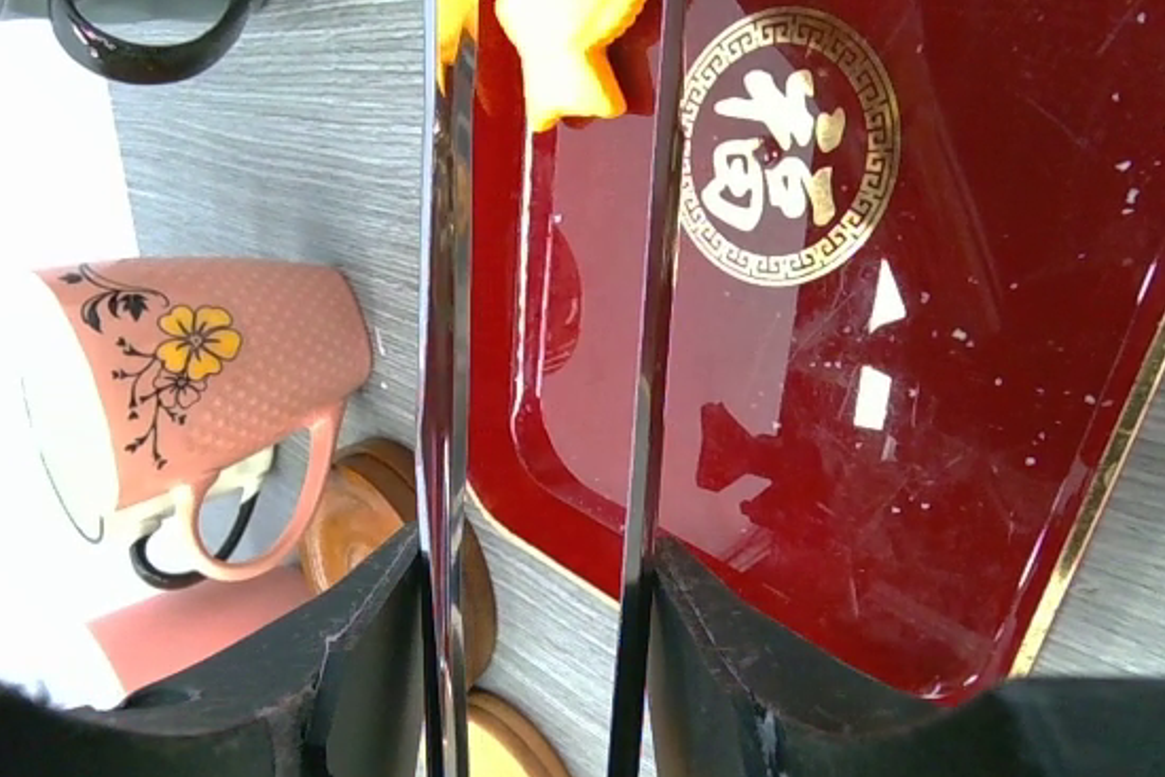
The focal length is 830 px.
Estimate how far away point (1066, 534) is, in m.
0.153
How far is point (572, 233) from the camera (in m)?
0.223
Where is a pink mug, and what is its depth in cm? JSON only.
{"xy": [172, 369], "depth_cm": 25.3}
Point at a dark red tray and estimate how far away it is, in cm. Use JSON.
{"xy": [916, 373], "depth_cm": 16.6}
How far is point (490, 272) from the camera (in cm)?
24.2
